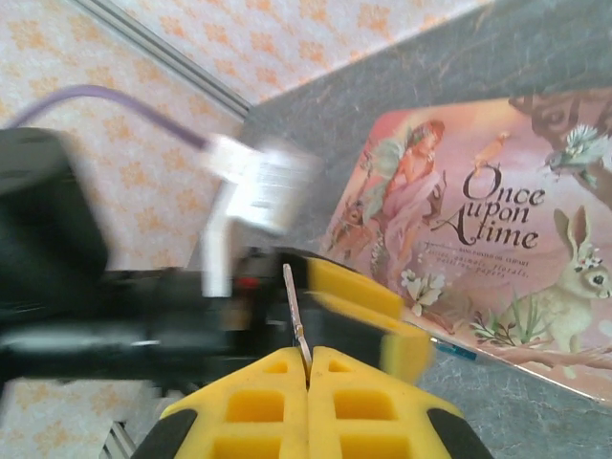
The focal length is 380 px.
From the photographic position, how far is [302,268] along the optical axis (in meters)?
0.218

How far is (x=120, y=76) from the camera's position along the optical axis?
0.738m

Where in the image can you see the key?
[295, 316]

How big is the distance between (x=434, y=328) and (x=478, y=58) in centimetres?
33.3

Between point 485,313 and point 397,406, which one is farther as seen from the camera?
point 485,313

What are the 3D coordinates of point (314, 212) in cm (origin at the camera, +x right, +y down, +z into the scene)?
(0.6, -1.9, 53.2)

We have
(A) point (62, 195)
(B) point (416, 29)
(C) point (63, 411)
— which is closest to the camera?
(A) point (62, 195)

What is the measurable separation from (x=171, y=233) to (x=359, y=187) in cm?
57.1

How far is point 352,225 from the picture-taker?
340mm

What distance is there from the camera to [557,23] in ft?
1.206

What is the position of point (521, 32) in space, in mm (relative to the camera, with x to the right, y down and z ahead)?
(226, -206, 394)

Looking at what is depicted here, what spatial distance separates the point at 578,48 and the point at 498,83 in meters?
0.070

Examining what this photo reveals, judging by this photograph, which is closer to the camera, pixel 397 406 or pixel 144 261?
pixel 397 406

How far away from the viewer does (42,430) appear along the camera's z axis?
2.152ft

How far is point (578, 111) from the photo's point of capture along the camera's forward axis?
233mm

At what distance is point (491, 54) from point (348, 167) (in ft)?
0.694

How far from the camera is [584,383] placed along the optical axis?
0.178 metres

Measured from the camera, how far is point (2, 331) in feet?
0.547
